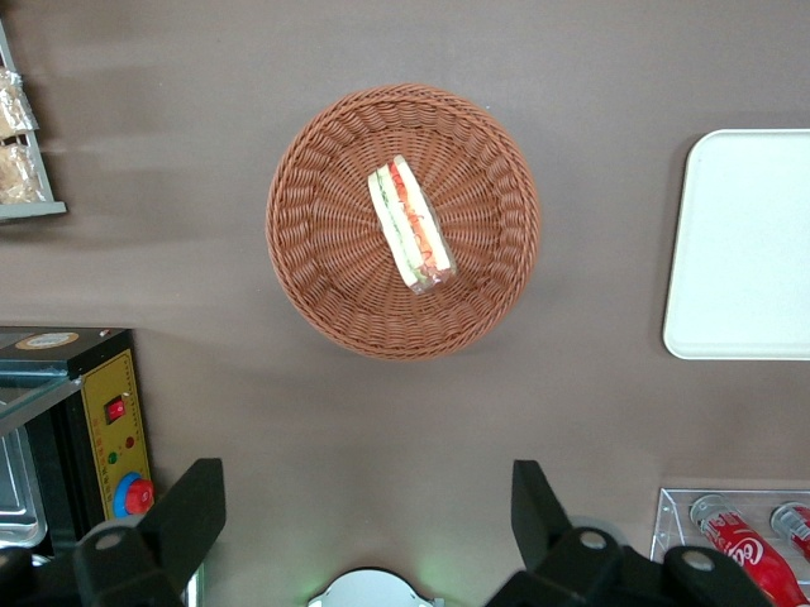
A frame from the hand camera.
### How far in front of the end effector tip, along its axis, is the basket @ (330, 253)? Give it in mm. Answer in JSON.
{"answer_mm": 431}

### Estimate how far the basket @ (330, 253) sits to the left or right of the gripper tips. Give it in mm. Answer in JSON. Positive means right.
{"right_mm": -77}

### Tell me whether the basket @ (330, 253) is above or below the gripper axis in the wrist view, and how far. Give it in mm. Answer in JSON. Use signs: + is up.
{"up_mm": 49}

